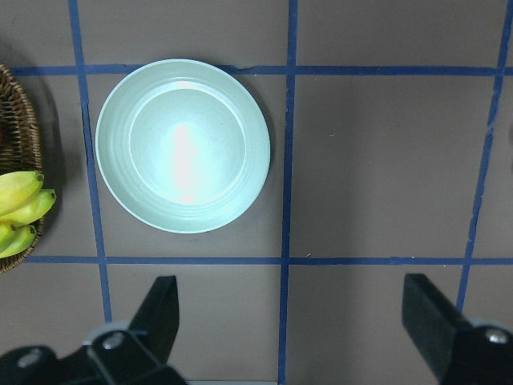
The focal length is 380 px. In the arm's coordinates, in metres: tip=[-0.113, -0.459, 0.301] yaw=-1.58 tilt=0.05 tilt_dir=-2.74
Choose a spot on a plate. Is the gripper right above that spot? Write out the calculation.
Plate: pixel (184, 148)
Spot straight below the gripper: (272, 160)
Error right in the picture ≈ -0.104 m
Error up in the picture ≈ 0.017 m
Picture right, in the arm's axes = (cos(yaw), sin(yaw)) = (cos(-1.58), sin(-1.58)) = (-0.009, -1.000)
Picture up, in the arm's axes = (-sin(yaw), cos(yaw)) = (1.000, -0.009)
Move = error right × picture right + error up × picture up = -0.104 × (-0.009, -1.000) + 0.017 × (1.000, -0.009) = (0.018, 0.104) m
New position = tip + move = (-0.113, -0.459) + (0.018, 0.104) = (-0.095, -0.355) m
Length of the move = √(0.018² + 0.104²) = 0.106 m
Lined up (within 0.02 m)? 0.106 ≥ 0.02, so no
